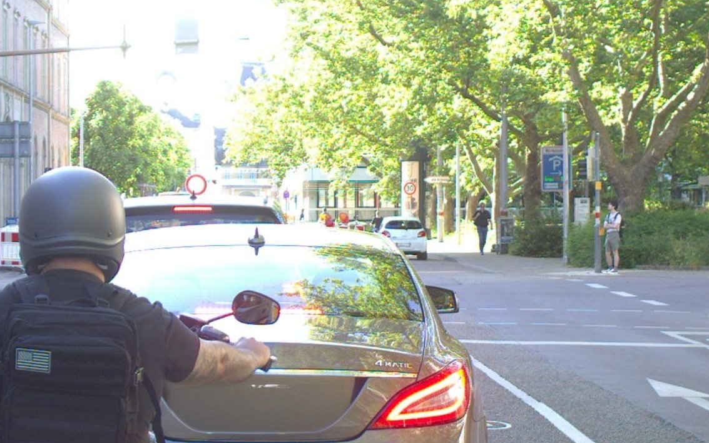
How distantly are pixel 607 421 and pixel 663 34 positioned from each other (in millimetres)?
40136

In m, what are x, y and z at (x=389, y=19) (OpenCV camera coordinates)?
(1.23, -7.05, 75.26)

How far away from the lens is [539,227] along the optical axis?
71877 millimetres

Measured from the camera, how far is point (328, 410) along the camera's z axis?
26.2ft

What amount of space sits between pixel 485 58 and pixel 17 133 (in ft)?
51.4

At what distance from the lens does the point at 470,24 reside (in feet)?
234

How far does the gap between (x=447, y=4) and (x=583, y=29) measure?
13853 millimetres

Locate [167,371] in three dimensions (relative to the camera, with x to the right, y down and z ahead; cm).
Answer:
(-43, 35, 497)

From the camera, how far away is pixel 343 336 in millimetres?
8096

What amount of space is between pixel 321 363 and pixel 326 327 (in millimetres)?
350

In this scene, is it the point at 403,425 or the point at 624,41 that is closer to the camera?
the point at 403,425

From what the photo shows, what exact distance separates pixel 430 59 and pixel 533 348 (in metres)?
47.8

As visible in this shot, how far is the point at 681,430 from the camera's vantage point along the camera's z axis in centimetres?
1517

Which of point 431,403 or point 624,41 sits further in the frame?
point 624,41

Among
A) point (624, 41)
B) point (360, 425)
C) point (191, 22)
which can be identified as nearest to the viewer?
point (360, 425)

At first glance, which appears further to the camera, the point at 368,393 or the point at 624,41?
the point at 624,41

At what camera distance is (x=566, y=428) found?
15.1 m

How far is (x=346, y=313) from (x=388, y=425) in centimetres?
65

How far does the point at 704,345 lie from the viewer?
2523cm

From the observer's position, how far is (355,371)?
317 inches

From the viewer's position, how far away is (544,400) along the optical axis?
1716cm

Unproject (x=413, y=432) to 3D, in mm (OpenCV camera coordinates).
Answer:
(221, 781, 7988)

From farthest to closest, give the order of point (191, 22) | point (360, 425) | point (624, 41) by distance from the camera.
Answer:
point (624, 41) → point (191, 22) → point (360, 425)
